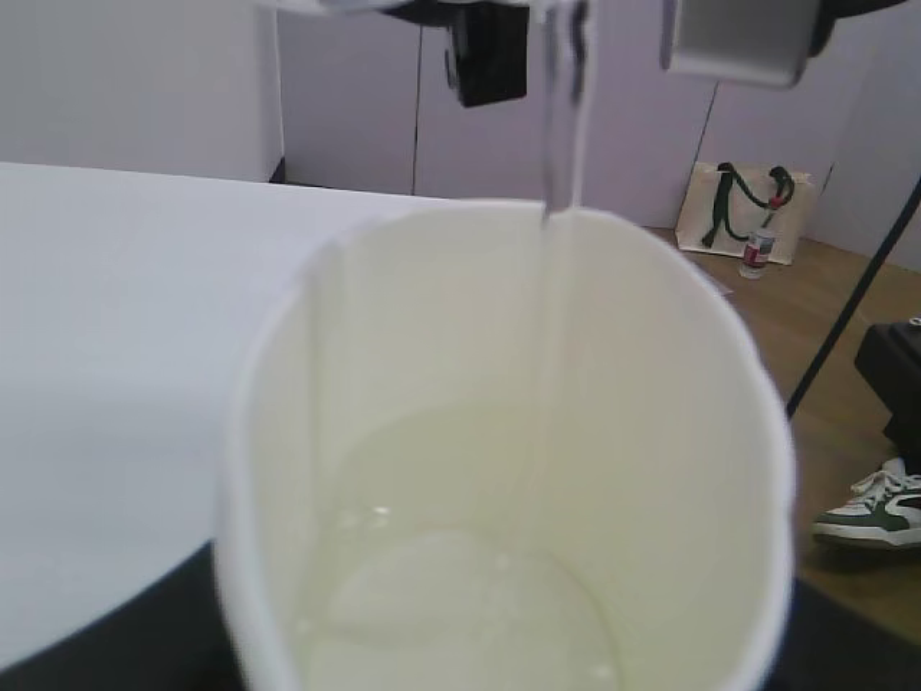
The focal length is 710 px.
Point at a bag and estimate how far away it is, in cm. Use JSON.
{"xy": [727, 202], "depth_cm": 213.0}
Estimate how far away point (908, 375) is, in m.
0.320
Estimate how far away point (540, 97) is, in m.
1.921
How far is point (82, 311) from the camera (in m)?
0.330
